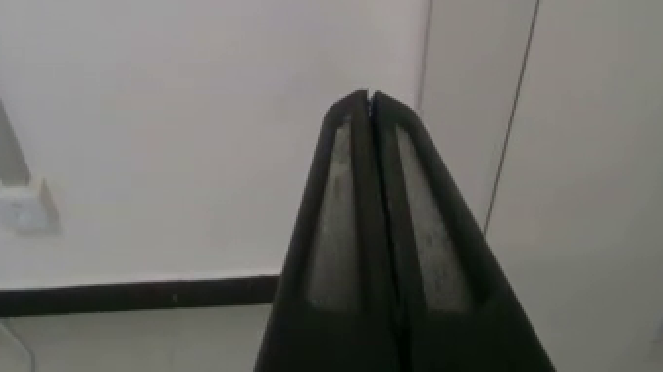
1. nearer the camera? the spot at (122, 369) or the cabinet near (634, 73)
the cabinet near (634, 73)
